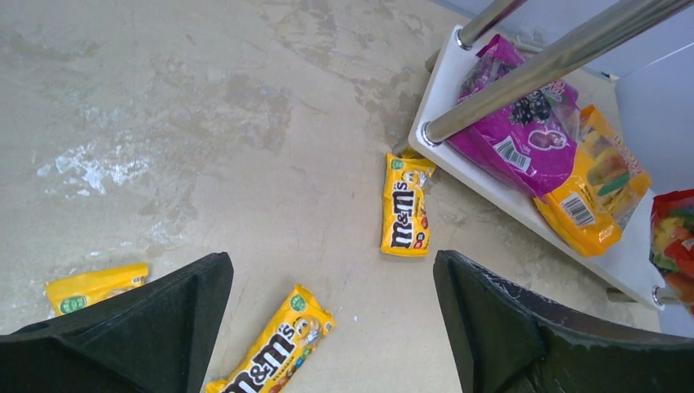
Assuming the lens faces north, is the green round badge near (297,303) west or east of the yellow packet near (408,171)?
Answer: west
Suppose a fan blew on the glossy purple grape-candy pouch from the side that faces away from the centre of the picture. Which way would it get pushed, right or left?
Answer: left
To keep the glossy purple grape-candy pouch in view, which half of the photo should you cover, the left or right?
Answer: left
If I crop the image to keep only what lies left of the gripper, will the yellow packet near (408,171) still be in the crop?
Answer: no
